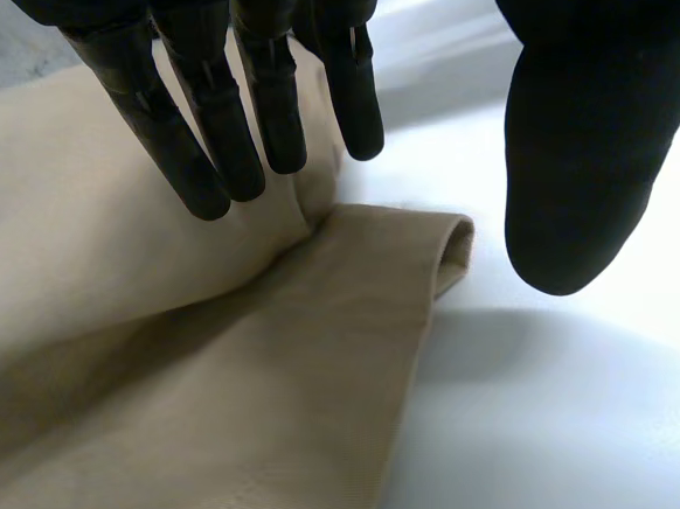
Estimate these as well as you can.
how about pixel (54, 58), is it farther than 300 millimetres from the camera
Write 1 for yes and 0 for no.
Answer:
1
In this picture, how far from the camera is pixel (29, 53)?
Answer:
Around 641 millimetres.
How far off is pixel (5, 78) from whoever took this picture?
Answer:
Around 617 millimetres.
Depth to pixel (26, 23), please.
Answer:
Around 641 millimetres.
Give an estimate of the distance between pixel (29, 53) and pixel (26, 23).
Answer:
Around 40 millimetres.
